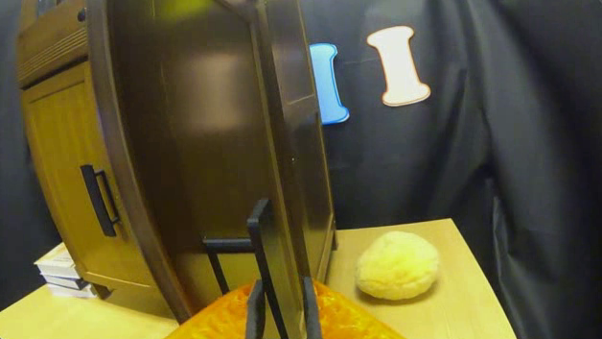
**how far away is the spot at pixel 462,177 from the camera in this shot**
90.6 centimeters

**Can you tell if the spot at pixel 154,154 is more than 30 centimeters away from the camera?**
no

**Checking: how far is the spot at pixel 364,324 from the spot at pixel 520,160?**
94.0 centimeters

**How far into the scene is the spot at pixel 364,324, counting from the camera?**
9.8 centimeters

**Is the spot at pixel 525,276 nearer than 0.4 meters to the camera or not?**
no

